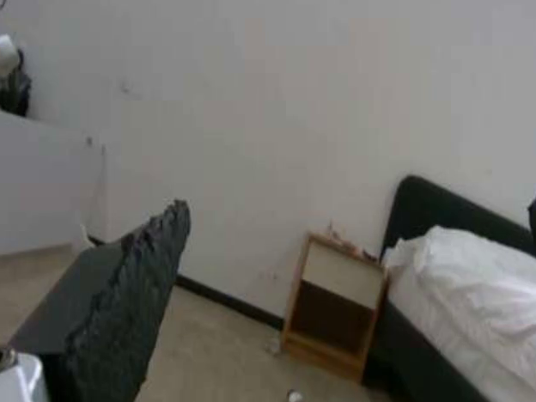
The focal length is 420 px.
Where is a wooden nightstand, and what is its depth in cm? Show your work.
Pixel: (337, 293)
Edge pixels: (291, 295), (376, 318)
Span in pixels = √((376 − 291)² + (318 − 295)²) = 88 px
Actual span ≈ 41.1 cm
Depth = focal length × actual span / span in pixels = 420 × 41.1 / 88 = 196.2 cm
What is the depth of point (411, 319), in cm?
159.8
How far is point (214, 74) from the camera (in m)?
2.143
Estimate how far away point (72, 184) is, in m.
1.875
